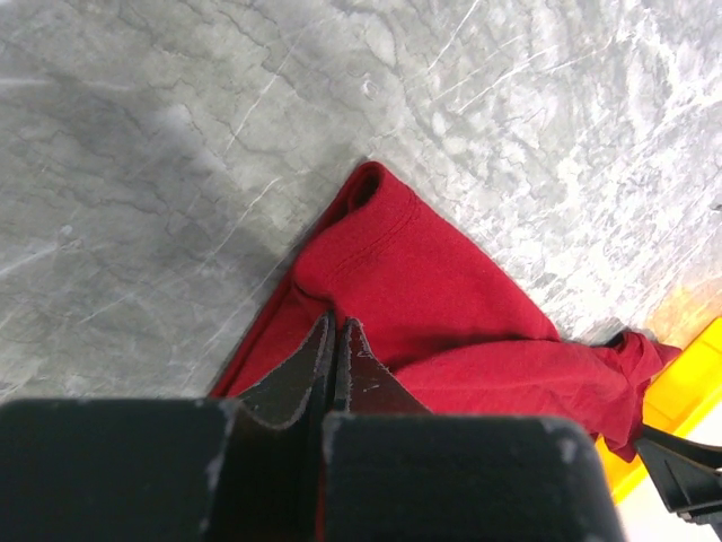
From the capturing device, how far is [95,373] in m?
0.139

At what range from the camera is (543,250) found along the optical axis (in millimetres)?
253

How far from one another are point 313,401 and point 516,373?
231 millimetres

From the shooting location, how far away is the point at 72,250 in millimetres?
115

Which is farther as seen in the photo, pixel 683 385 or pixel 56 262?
pixel 683 385

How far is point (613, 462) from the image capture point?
25.42 inches

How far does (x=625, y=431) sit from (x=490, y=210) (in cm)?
43.2

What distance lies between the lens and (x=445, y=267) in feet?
0.654

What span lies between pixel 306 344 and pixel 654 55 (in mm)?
219

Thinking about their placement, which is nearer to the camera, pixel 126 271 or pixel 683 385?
pixel 126 271

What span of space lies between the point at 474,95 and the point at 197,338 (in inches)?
5.21

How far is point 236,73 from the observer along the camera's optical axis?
0.373ft

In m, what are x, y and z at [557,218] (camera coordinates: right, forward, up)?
(0.110, 0.243, 0.031)

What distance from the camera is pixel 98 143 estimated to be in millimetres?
105

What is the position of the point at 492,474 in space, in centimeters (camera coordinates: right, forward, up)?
(0.9, 3.1, -1.4)

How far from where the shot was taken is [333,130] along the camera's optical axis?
138 mm

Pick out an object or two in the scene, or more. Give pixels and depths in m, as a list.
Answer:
- red cloth (429,294): 0.205 m

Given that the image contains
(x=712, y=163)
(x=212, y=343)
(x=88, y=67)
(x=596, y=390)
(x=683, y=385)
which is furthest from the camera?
(x=683, y=385)
